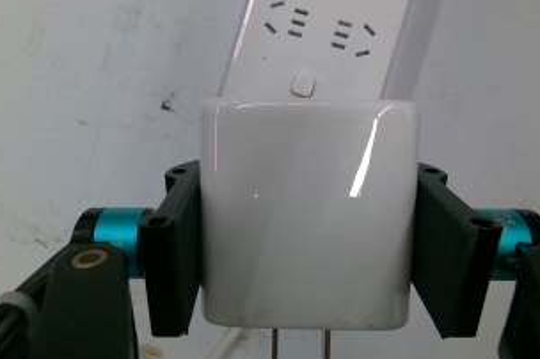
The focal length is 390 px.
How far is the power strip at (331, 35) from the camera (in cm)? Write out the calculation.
Real size: about 8.9 cm
Edge pixels: (238, 35), (397, 35)
Size in the image = 397 - 238 = 159 px
Distance = focal length * real size / size in the image = 390 * 8.9 / 159 = 21.8 cm
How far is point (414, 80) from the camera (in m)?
0.24
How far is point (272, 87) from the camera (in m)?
0.22
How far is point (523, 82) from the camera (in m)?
0.24
